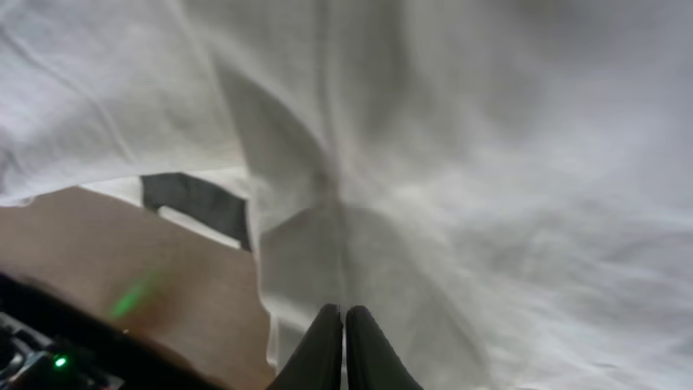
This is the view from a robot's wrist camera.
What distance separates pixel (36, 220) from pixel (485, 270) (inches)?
11.7
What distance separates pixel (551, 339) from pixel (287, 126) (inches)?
3.8
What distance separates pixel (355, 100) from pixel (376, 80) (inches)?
0.3
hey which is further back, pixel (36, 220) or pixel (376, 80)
pixel (36, 220)
